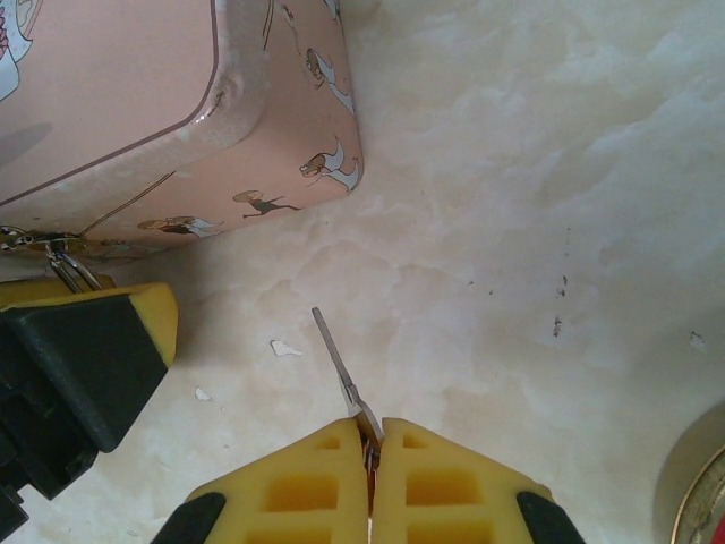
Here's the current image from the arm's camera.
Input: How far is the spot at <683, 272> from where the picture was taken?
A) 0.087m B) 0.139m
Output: B
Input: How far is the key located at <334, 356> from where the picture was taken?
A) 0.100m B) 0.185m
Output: B
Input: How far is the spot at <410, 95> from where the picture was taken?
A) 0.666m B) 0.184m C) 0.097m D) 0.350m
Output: B
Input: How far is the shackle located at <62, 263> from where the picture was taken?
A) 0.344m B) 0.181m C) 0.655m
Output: B
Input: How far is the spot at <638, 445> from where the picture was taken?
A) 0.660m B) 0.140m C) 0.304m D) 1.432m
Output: B
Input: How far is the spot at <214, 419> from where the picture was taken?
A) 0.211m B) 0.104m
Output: A
